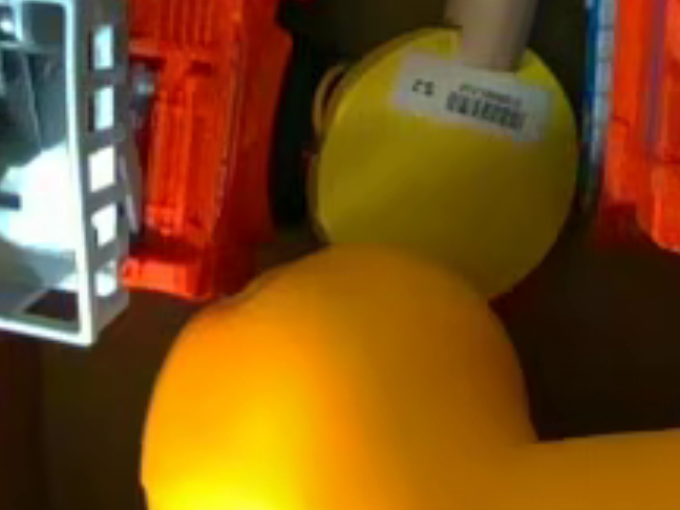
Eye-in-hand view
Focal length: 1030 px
1. Which is the more faraway one, the surface at (121, 351) or the surface at (99, 278)?
The surface at (121, 351) is further.
2. Say the depth of the surface at (489, 259). Roughly is fine.
18 cm.
3. The surface at (486, 108) is how far from the camera? Roughly is fine.
17 cm or so.
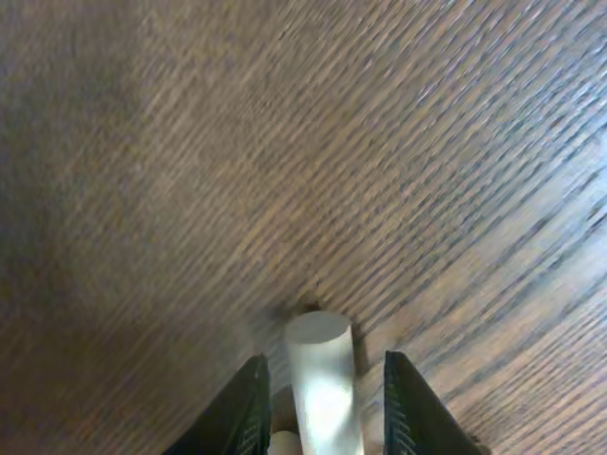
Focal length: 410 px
4. Say the depth of the surface at (94, 134). Roughly is fine.
11 cm.
5. The surface at (305, 277) is how far from the camera? Roughly is fine.
10 cm or so.
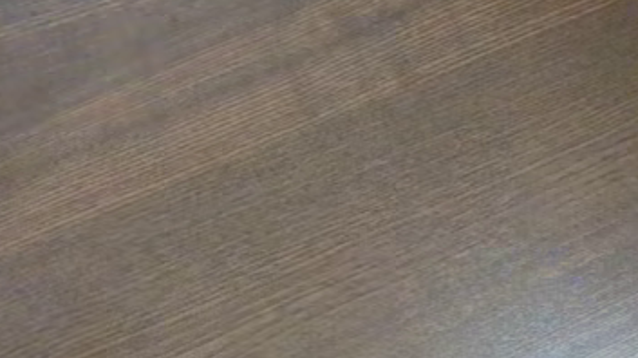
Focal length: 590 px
6. Say the depth of the surface at (600, 56). Roughly is fine.
36 cm.
7. The surface at (416, 152) is how far from the camera? Roughly is fine.
35 cm or so.
